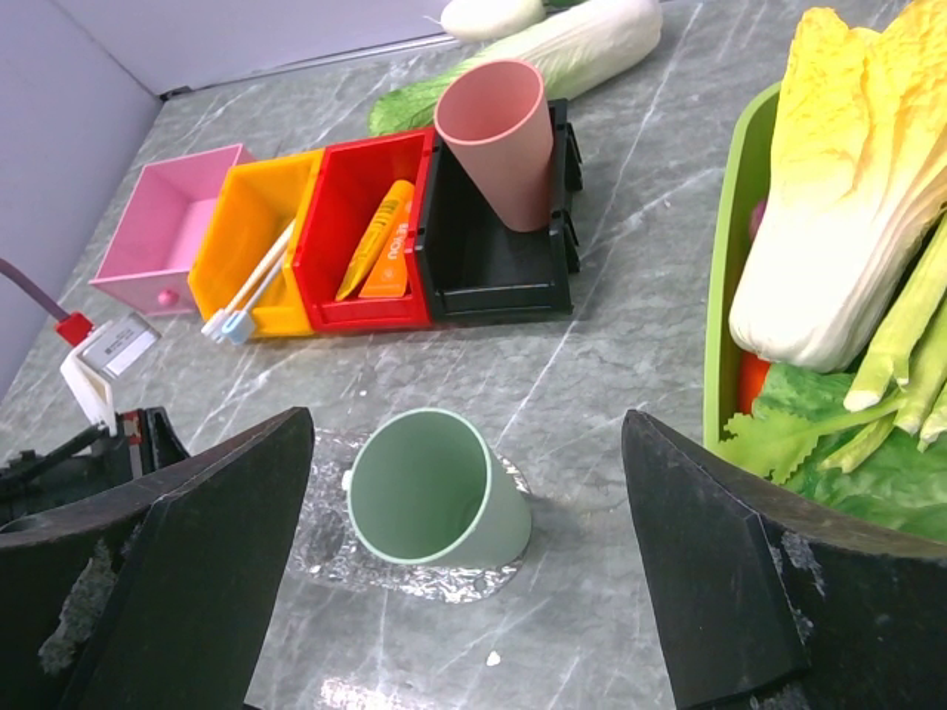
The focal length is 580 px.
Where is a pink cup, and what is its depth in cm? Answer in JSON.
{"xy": [491, 114], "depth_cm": 47.9}
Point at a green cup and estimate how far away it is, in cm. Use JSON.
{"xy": [432, 496], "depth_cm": 40.0}
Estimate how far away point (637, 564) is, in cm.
38.7
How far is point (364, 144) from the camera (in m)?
0.553
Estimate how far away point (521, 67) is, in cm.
44.5
